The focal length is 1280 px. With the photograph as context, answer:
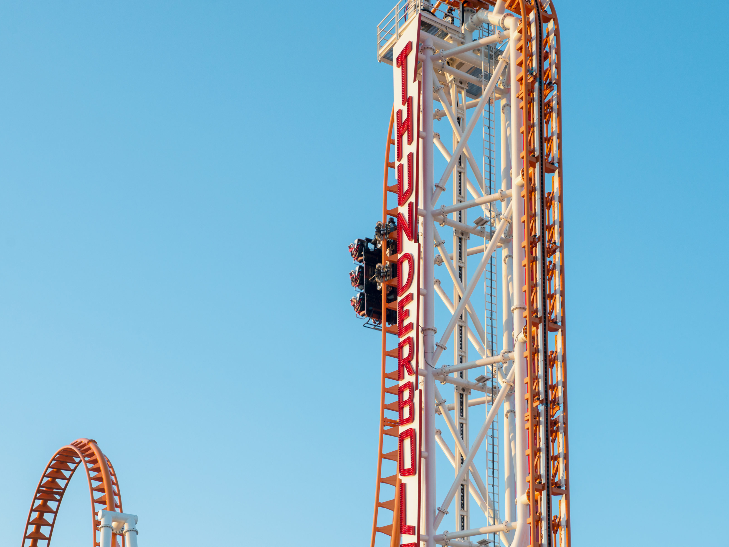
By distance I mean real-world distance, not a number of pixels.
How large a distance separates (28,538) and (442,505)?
25597mm

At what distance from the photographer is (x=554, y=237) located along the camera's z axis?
35417 mm

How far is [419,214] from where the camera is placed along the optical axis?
38014 mm

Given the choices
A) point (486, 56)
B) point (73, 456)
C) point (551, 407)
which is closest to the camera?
point (551, 407)

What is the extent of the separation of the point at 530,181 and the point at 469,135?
3190 millimetres

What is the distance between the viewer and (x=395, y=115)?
4007cm

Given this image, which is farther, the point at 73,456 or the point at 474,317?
the point at 73,456

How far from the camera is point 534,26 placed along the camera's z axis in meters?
37.3

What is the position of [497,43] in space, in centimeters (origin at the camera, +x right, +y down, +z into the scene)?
(417, -722, 4022)

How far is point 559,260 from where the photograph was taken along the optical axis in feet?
114

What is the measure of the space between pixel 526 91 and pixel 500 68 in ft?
6.72

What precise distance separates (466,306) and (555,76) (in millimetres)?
7155

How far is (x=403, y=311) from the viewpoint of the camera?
37729 mm

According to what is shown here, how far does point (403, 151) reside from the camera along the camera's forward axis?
39261 millimetres

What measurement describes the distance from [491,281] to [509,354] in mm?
2831

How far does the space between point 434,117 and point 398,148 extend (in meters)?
2.38

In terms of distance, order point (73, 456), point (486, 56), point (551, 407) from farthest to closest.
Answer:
point (73, 456), point (486, 56), point (551, 407)

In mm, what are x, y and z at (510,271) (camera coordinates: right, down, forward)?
(4271, -60, 37566)

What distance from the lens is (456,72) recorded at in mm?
40555

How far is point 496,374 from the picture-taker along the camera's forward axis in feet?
120

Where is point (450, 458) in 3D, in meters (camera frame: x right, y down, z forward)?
(2.46, 5.28, 36.58)
